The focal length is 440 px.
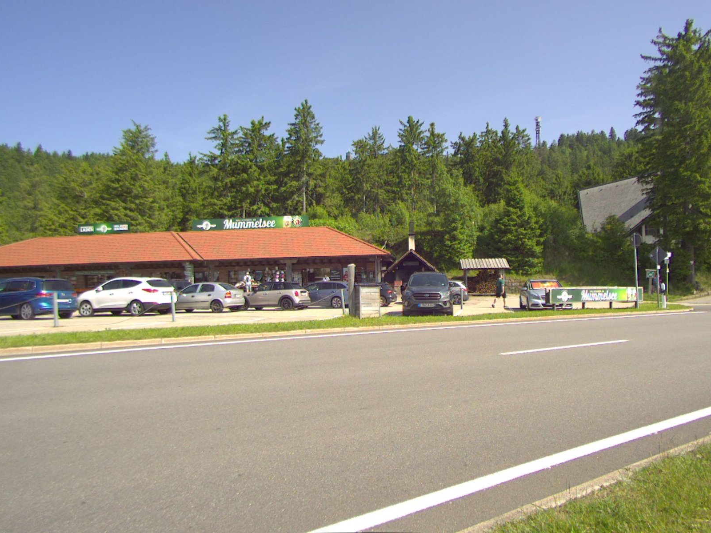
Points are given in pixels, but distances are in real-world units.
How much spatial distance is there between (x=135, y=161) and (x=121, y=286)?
46.9 meters

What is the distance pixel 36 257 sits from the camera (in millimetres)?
37718

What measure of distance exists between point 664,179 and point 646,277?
941cm

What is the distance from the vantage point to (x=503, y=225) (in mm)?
37303

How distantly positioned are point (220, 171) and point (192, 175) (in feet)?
56.0

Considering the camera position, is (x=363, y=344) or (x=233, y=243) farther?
(x=233, y=243)

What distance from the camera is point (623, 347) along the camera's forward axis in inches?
328

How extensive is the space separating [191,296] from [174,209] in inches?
2299

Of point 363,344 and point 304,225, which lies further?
point 304,225

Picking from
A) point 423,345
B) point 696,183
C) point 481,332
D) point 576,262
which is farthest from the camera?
point 576,262

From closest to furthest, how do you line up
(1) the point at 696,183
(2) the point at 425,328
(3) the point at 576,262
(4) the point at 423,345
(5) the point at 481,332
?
(4) the point at 423,345 < (5) the point at 481,332 < (2) the point at 425,328 < (1) the point at 696,183 < (3) the point at 576,262

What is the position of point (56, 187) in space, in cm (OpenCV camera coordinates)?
(-3972, -1013, 5974)

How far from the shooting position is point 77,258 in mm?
36180

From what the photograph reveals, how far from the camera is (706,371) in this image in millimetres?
6458

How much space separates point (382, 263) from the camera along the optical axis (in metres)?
38.8

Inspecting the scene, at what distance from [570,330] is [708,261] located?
34.9 meters

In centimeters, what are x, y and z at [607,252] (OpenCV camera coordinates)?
(2200, -122, 3741)

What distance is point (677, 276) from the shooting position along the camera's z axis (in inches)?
1331

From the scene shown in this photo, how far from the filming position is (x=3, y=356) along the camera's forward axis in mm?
7062

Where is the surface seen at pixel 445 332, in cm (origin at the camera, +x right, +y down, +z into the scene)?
(208, 147, 1004)

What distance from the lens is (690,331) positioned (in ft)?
35.3

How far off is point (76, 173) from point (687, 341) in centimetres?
6840

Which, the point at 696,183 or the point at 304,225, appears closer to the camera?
the point at 696,183
